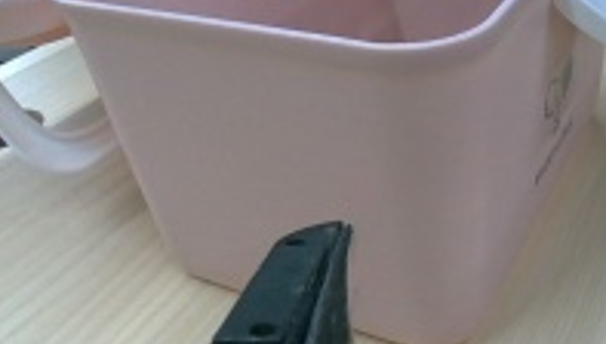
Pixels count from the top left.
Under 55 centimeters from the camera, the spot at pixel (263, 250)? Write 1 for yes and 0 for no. 1
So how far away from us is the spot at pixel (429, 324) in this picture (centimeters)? Roughly 23.4 centimeters from the viewpoint.
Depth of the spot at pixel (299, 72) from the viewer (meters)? About 0.192 meters.
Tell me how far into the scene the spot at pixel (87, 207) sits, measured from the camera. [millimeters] Around 368 millimeters.
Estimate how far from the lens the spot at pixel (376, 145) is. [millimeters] 195 millimeters, roughly.
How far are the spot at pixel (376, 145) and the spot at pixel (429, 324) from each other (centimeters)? Approximately 7.7 centimeters.
